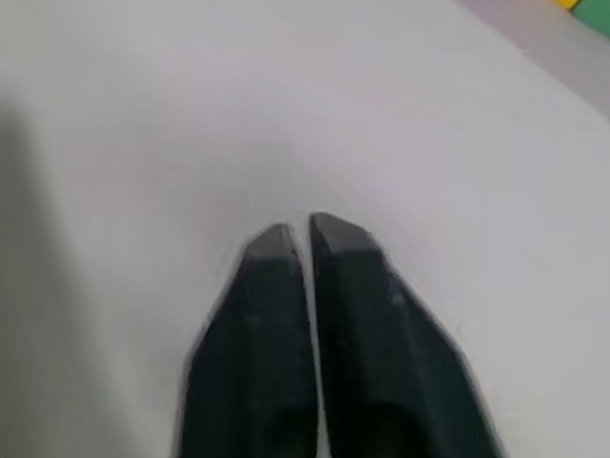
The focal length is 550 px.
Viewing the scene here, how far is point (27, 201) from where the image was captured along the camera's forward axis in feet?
0.512

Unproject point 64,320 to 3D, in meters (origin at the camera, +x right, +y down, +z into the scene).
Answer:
(-0.064, 0.025, 0.142)

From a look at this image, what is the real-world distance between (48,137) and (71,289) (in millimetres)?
56

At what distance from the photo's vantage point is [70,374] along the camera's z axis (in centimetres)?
13.5

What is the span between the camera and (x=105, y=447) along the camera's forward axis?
128 millimetres

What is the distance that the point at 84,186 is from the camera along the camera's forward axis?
0.167 meters

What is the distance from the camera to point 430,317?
7.4 centimetres

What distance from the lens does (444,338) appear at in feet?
0.236

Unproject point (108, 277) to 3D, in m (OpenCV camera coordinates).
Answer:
(-0.057, 0.014, 0.154)

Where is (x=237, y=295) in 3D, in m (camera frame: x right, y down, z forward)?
(-0.009, 0.009, 0.073)

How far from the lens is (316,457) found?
0.223 ft

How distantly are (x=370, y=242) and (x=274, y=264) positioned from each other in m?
0.014

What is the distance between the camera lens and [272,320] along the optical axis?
0.068 meters

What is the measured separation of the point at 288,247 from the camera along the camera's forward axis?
0.084 m
